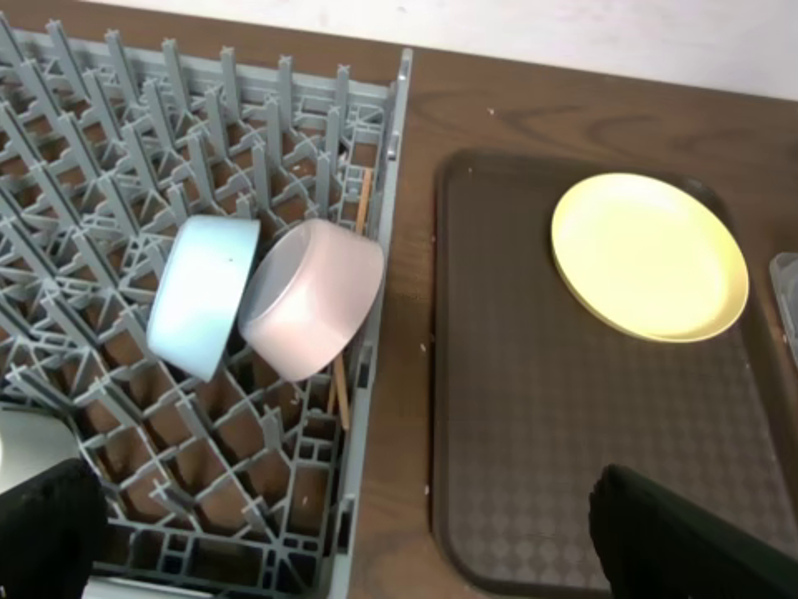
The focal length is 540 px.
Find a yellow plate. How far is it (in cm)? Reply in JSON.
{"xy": [650, 263], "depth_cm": 51.3}
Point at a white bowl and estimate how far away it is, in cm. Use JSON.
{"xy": [211, 257], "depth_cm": 33.0}
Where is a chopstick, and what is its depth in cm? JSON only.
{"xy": [344, 418], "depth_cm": 33.2}
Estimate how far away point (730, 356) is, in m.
0.47
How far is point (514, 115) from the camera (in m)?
0.60
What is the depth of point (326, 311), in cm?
33.7
